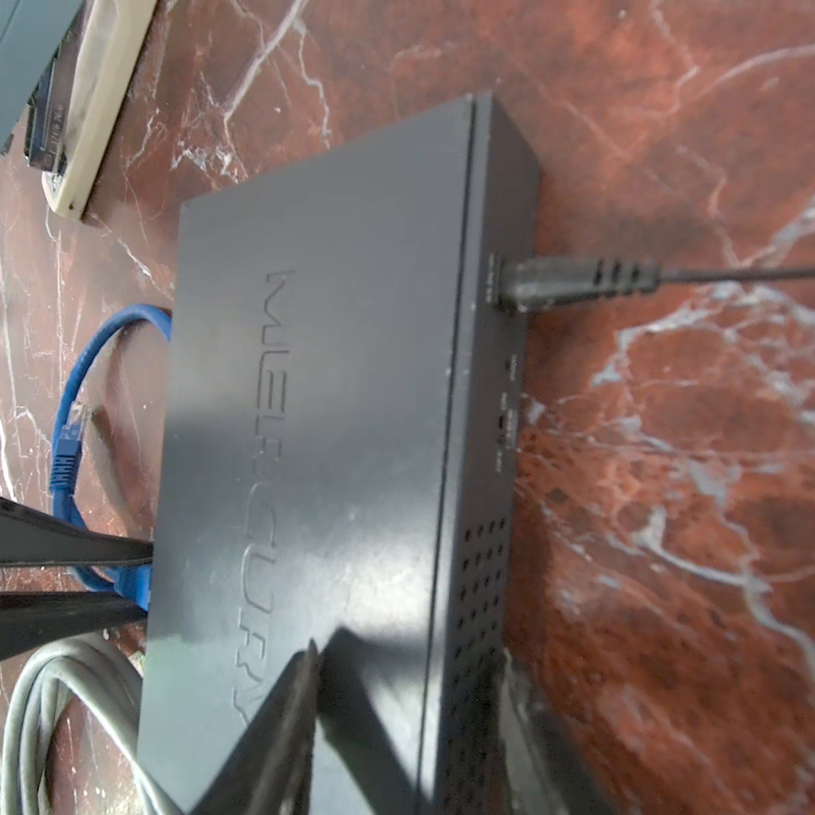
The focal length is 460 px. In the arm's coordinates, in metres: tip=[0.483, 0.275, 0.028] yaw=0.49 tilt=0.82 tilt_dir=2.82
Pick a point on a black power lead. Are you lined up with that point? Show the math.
Black power lead: pixel (549, 290)
Spot straight below the gripper: (394, 673)
Offset right in the picture ≈ 0.034 m
Offset up in the picture ≈ 0.069 m
Picture right, in the arm's axes = (cos(yaw), sin(yaw)) = (cos(0.49), sin(0.49)) = (0.882, 0.471)
Picture up, in the arm's axes = (-sin(yaw), cos(yaw)) = (-0.471, 0.882)
Move = offset right * picture right + offset up * picture up = 0.034 * (0.882, 0.471) + 0.069 * (-0.471, 0.882) = (-0.003, 0.077) m
Goal = tip + move = (0.483, 0.275) + (-0.003, 0.077) = (0.480, 0.352) m
Length of the move = sqrt((-0.003)^2 + 0.077^2) = 0.077 m
Lined up (within 0.02 m)? 0.077 >= 0.02, so no
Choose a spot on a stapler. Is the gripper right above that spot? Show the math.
Stapler: pixel (46, 58)
Spot straight below the gripper: (394, 673)
Offset right in the picture ≈ -0.178 m
Offset up in the picture ≈ 0.208 m
Picture right, in the arm's axes = (cos(yaw), sin(yaw)) = (cos(0.49), sin(0.49)) = (0.882, 0.471)
Picture up, in the arm's axes = (-sin(yaw), cos(yaw)) = (-0.471, 0.882)
Move = offset right * picture right + offset up * picture up = -0.178 * (0.882, 0.471) + 0.208 * (-0.471, 0.882) = (-0.255, 0.100) m
Goal = tip + move = (0.483, 0.275) + (-0.255, 0.100) = (0.228, 0.375) m
Length of the move = sqrt((-0.255)^2 + 0.100^2) = 0.274 m
Lined up (within 0.02 m)? 0.274 >= 0.02, so no
